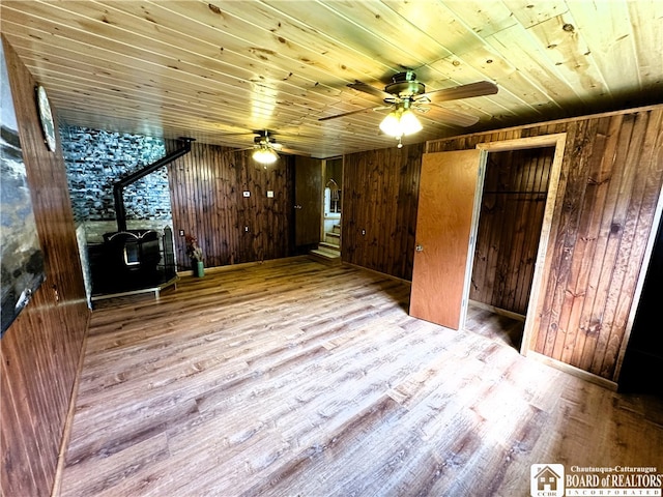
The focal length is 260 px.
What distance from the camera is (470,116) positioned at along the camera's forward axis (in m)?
2.46

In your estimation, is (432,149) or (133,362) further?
(432,149)

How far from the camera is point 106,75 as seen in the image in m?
2.01

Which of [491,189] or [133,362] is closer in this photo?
[133,362]

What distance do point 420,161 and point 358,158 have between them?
1459mm

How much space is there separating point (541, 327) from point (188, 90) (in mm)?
4026

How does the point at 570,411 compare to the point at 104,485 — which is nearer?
the point at 104,485

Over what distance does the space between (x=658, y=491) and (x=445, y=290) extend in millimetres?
1949

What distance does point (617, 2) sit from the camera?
120 centimetres

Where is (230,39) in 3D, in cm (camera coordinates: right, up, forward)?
(-60, 124, 155)

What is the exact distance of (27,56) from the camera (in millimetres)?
1727

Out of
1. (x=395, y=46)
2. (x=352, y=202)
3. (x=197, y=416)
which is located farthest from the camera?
(x=352, y=202)

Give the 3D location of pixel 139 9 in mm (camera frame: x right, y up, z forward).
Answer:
(-957, 1189, 1298)

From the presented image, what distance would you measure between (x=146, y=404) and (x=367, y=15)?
114 inches

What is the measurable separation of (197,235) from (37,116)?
3279mm

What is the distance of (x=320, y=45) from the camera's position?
1.59 metres

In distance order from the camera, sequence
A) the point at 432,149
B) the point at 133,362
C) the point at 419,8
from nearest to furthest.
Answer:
the point at 419,8, the point at 133,362, the point at 432,149

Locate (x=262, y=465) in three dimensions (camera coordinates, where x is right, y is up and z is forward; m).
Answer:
(-0.40, -1.27, 1.53)

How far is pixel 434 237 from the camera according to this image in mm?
3182

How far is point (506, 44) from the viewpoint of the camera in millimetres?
1540

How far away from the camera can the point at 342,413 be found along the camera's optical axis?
1909 millimetres

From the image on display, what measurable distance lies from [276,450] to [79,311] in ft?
8.20

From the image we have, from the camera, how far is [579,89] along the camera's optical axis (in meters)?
2.19
